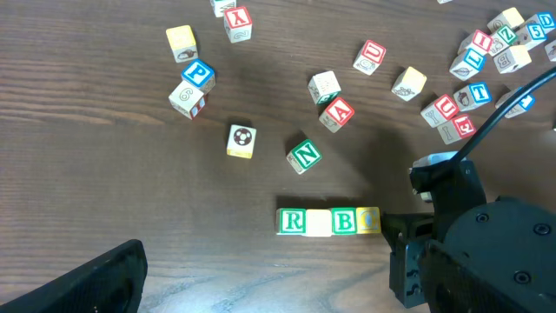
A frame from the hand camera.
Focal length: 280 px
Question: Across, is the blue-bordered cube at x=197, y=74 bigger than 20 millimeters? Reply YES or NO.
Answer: YES

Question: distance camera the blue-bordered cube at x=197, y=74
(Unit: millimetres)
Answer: 338

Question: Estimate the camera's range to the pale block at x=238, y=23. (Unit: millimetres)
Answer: 365

